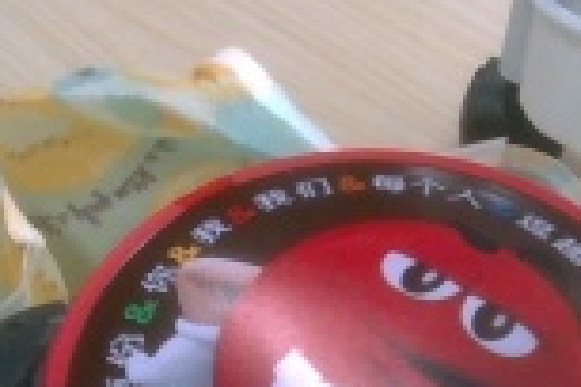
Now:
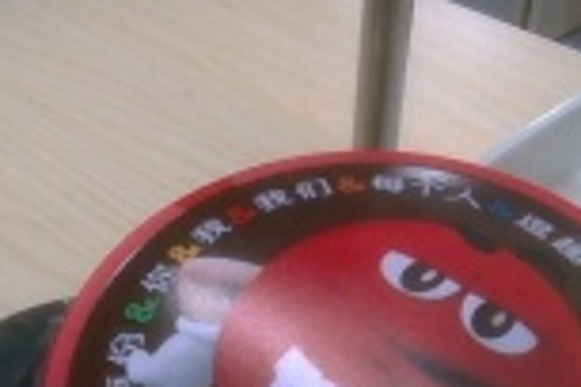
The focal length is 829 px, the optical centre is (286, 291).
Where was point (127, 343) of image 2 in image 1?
on the gripper
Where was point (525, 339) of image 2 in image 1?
moved
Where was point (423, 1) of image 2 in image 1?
out of view
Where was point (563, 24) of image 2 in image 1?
out of view
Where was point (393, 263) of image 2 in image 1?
moved
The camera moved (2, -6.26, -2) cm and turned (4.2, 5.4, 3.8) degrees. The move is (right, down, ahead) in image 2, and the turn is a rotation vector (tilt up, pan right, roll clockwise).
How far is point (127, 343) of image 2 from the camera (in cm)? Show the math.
Match in image 1: it moves with the camera, so can't triangulate
Depth by eye: about 8.1 cm
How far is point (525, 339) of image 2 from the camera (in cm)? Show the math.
Match in image 1: it moved, so can't triangulate
Depth by eye: about 8.3 cm
